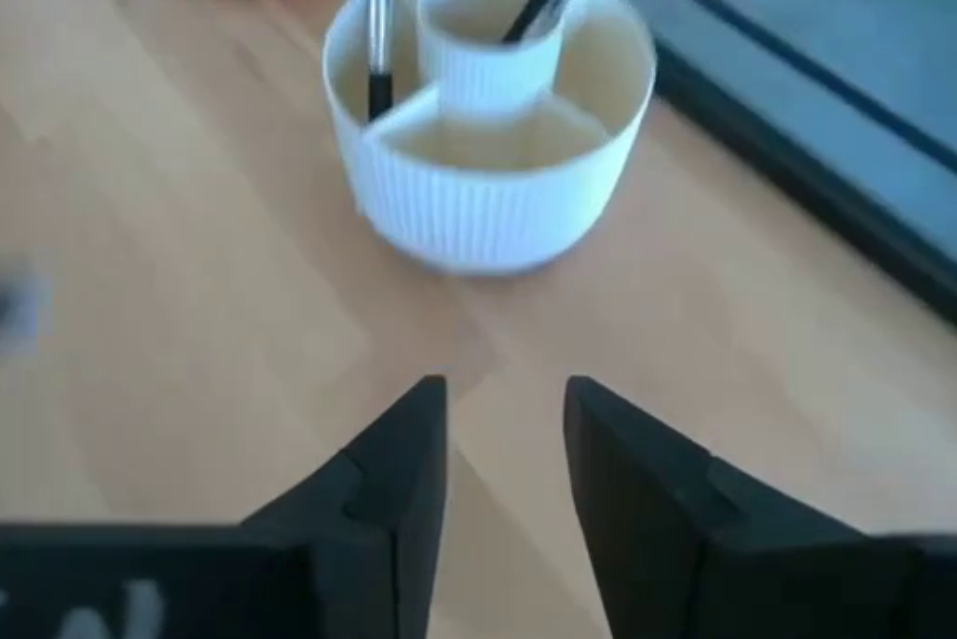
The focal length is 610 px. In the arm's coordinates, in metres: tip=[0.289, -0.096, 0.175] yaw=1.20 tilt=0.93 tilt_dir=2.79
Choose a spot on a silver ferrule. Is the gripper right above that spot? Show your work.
Silver ferrule: pixel (377, 32)
Where the gripper would land: (497, 585)
Error right in the image: about -0.054 m
Error up in the image: about 0.235 m
Image right, in the arm's axes = (cos(yaw), sin(yaw)) = (cos(1.20), sin(1.20)) = (0.362, 0.932)
Image up, in the arm's axes = (-sin(yaw), cos(yaw)) = (-0.932, 0.362)
Move = error right * image right + error up * image up = -0.054 * (0.362, 0.932) + 0.235 * (-0.932, 0.362) = (-0.239, 0.035) m
Goal = tip + move = (0.289, -0.096) + (-0.239, 0.035) = (0.050, -0.061) m
Distance to move = sqrt((-0.239)^2 + 0.035^2) = 0.242 m
Lined up (within 0.02 m)? 0.242 >= 0.02, so no
